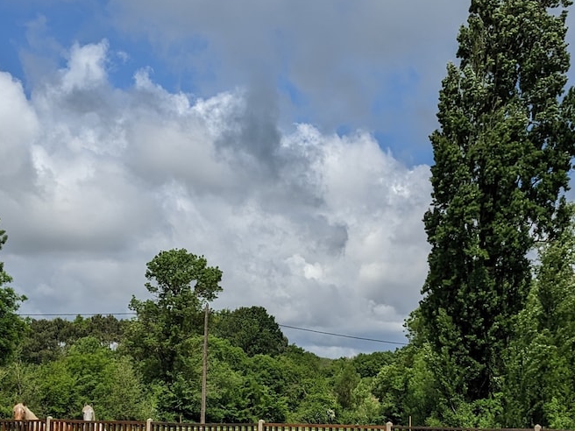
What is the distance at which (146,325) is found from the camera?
46573mm

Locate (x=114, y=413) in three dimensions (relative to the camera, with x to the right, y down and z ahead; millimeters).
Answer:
(-8707, 9986, 42130)

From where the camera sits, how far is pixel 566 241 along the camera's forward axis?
22.9 m

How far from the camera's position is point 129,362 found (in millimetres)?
46288

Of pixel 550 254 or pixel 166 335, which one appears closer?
pixel 550 254

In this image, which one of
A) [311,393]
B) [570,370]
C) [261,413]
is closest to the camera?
[570,370]

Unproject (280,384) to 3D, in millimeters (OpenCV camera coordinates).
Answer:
(-598, 13471, 67408)

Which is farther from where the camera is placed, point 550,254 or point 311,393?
point 311,393

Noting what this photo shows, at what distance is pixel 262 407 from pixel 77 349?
52.2 ft

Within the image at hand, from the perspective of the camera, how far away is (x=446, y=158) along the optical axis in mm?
23684

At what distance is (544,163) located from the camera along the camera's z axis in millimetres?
23793

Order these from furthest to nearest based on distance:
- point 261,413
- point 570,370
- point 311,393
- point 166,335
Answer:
point 311,393 > point 261,413 > point 166,335 > point 570,370

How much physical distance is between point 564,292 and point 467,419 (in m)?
4.22

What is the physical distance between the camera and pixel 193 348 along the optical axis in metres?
47.6

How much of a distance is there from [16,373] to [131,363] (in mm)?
6190

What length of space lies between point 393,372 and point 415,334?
2.18 m

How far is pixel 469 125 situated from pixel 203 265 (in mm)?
25661

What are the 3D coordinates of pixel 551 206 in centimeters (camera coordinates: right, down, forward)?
(728, -24, 2382)

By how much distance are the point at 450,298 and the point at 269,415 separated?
3692 cm

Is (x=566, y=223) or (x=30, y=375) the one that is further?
(x=30, y=375)

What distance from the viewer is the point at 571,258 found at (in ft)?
74.9

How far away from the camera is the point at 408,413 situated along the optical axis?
30.4m

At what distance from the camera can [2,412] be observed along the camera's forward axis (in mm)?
38407
